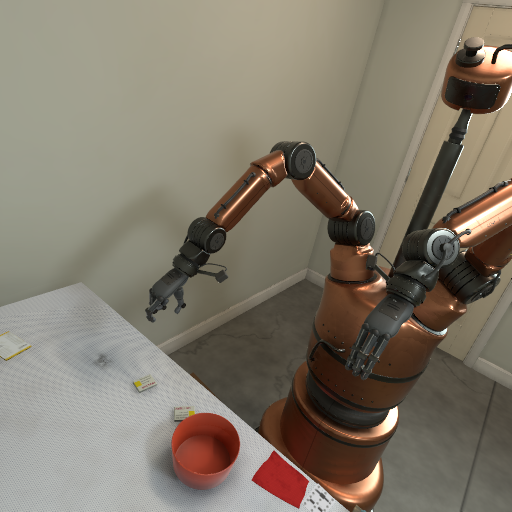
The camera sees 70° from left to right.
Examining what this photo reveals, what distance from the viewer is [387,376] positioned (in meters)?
1.048

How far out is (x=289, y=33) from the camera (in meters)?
1.711

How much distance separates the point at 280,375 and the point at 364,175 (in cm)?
148.2

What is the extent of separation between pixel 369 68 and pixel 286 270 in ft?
4.846

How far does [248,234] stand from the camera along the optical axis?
7.107ft

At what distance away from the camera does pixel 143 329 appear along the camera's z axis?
5.894ft

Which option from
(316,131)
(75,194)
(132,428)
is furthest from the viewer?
(316,131)

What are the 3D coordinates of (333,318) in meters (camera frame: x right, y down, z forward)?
(0.231, 0.187, 1.098)

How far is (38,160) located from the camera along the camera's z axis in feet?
3.608

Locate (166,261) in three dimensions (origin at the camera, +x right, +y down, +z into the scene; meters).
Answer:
(-0.418, 0.026, 1.719)

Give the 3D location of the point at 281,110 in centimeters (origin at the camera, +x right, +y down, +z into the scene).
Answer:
(13.2, -75.6, 190.9)

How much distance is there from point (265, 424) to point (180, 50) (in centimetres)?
143.2

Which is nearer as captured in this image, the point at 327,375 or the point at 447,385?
the point at 327,375

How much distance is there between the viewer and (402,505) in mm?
1525

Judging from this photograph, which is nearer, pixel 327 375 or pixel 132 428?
pixel 132 428

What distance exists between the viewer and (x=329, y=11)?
6.138 feet

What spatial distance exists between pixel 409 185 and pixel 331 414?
172.8 centimetres

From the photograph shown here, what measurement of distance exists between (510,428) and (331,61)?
2.270 meters

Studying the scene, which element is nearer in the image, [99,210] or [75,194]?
[75,194]

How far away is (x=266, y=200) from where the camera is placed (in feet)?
7.091

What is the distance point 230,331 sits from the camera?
2305mm

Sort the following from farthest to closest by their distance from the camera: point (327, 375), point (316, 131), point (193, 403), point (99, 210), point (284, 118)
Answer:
1. point (316, 131)
2. point (284, 118)
3. point (99, 210)
4. point (327, 375)
5. point (193, 403)

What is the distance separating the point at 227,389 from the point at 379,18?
93.59 inches
